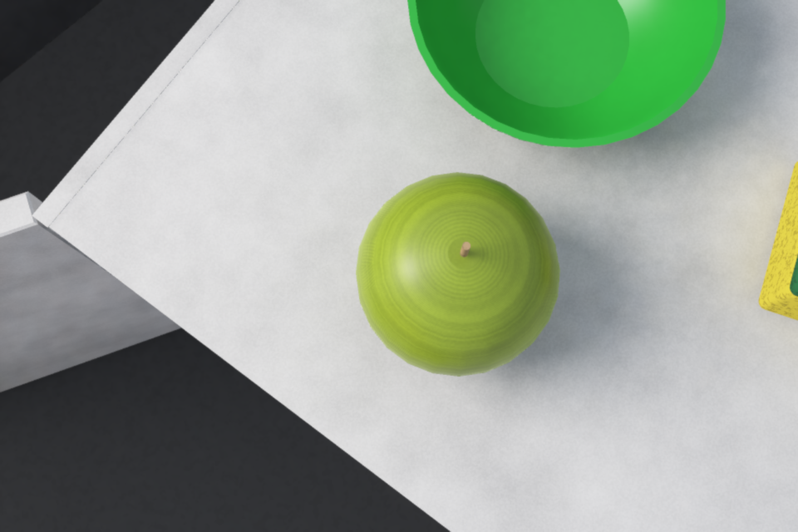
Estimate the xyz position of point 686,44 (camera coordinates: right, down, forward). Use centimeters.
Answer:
(10.8, -8.4, 35.6)

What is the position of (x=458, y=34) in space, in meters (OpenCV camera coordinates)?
(0.023, -0.091, 0.369)

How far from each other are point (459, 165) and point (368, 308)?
8.3cm

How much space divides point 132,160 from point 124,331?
0.232 m

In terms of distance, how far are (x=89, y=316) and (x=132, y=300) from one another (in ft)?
0.082

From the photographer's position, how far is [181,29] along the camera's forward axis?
0.670 m

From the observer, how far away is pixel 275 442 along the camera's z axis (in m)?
0.609

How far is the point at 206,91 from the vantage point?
0.373m

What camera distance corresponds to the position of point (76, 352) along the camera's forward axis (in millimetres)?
582

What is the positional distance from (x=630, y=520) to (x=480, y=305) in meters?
0.109

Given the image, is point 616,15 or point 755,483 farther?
point 616,15

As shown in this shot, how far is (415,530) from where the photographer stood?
59.8 centimetres

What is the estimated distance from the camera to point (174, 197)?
36.4cm

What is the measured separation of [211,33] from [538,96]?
0.133 metres

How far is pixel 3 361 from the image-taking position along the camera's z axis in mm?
540

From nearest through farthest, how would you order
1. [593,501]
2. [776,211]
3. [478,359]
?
[478,359] → [593,501] → [776,211]

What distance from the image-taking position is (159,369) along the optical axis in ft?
2.031

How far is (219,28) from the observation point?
37.9cm

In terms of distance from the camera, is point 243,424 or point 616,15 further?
point 243,424

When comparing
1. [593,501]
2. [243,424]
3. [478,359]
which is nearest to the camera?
[478,359]

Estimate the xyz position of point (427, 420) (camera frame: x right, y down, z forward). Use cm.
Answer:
(1.1, 5.7, 34.7)

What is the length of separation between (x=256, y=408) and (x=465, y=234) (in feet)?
1.160

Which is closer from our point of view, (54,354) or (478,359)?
(478,359)
